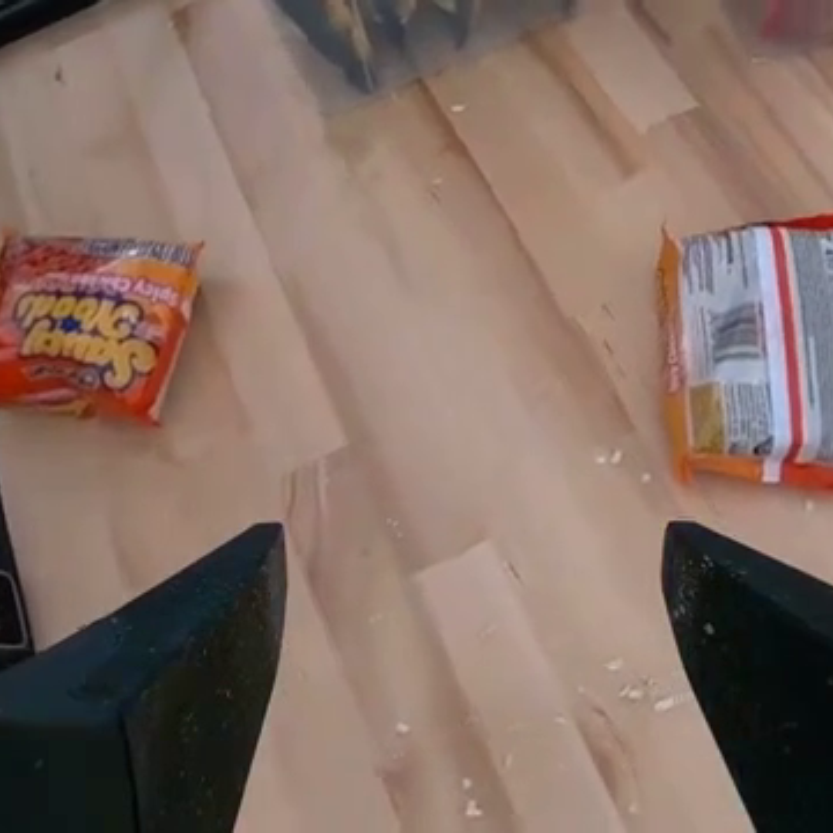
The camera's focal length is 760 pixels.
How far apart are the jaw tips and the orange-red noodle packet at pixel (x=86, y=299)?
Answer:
about 0.369 m
